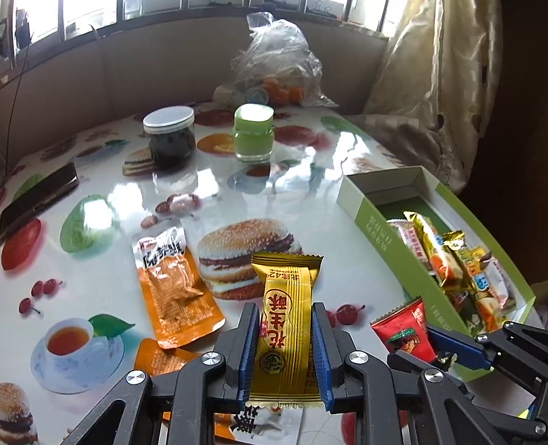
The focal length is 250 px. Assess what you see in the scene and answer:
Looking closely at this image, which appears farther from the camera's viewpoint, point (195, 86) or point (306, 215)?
point (195, 86)

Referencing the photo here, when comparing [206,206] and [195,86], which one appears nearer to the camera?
[206,206]

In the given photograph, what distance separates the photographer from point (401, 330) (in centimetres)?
12.7

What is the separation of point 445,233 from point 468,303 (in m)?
0.102

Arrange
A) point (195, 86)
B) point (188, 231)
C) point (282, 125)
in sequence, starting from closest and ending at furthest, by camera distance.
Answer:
point (188, 231) → point (282, 125) → point (195, 86)

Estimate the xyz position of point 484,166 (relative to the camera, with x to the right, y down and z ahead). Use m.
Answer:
(0.764, -0.230, 0.663)

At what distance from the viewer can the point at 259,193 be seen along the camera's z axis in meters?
0.280

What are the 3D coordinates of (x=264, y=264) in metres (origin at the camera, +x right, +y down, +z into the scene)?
(-0.005, 0.022, 0.129)

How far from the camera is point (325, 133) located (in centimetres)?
41.1

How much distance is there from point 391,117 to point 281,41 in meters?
0.388

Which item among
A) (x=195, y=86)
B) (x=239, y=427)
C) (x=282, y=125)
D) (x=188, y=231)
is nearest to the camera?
(x=239, y=427)

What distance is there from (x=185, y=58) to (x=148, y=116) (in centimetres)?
26.2

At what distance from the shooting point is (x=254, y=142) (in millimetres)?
304

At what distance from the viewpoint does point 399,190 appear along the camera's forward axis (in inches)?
12.12

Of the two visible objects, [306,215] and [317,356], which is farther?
[306,215]

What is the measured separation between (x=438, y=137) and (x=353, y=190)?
0.514 m

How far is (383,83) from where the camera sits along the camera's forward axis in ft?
2.004

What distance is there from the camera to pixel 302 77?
405mm

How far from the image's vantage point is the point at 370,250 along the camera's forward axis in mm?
236

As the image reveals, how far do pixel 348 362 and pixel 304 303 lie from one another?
0.042 meters

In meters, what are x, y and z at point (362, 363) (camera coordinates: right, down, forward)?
(0.029, 0.046, 0.069)

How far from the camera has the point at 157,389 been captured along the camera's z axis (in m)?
0.062

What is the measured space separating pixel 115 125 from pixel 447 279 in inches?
22.65
